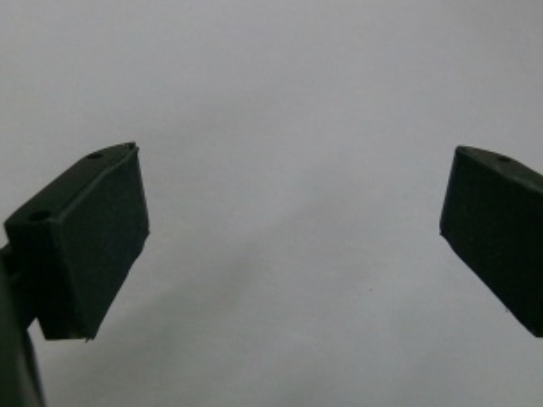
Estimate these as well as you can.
(1) Estimate the true distance between pixel [175, 297] and pixel [320, 52].
Solution: Approximately 149 mm.
(2) At what distance from the camera does pixel [320, 52] appear?
Solution: Pixel [320, 52] sits about 210 mm away.
(3) Tell me the distance from the viewpoint to pixel [175, 297].
Solution: Around 139 mm.
(4) Which one is closer to the lens, pixel [172, 234] or pixel [234, 52], in this image?
Solution: Pixel [172, 234].
(5) So is pixel [331, 188] further from the camera than 100 mm, would you say? Write 1 for yes and 0 for no.
Solution: 1
(6) How far away from the viewer does pixel [149, 340] sit?
Solution: Close to 131 mm.
